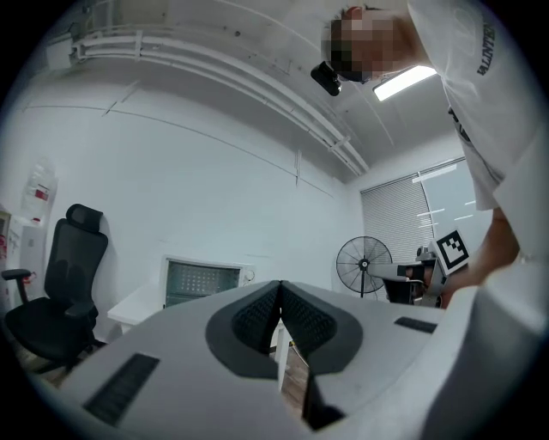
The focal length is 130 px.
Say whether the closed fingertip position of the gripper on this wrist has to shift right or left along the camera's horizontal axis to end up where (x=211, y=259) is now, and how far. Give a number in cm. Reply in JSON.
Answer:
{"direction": "left", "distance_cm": 53.5}

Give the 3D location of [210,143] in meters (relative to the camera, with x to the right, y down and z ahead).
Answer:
(-0.668, -0.769, 1.128)

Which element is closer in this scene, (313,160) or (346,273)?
(346,273)

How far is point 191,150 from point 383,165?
2920 mm

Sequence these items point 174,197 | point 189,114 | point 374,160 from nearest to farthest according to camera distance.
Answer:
1. point 174,197
2. point 189,114
3. point 374,160

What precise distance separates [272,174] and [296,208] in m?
0.498

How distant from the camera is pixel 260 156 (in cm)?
144.3

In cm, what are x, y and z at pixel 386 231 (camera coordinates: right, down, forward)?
(175.0, 19.4, 169.2)

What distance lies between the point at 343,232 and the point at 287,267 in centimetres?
128.3

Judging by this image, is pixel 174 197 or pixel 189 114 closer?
pixel 174 197

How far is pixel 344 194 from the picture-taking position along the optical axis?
93.06 inches

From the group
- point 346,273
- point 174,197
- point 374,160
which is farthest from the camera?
point 374,160

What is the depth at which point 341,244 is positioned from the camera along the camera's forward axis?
195.8 centimetres

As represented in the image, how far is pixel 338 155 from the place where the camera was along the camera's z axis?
188.2 centimetres

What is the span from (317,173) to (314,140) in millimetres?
828

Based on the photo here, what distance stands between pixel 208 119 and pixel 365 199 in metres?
2.688

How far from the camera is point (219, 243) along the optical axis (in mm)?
1027

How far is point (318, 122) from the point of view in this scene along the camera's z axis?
1.435 meters

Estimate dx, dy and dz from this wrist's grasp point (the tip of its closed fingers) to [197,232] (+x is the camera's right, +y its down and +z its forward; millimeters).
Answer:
(-642, 52, 840)

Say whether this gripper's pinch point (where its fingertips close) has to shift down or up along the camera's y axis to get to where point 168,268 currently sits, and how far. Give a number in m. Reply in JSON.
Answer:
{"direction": "down", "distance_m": 0.142}

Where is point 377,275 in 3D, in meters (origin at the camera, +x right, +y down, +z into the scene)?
(0.193, 0.107, 0.198)

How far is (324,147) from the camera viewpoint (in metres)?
2.433

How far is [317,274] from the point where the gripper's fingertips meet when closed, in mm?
1655

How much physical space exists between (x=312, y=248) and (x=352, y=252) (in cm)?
66.8

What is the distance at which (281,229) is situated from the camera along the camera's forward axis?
1.397 m

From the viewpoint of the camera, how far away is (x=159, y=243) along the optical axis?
0.773 m
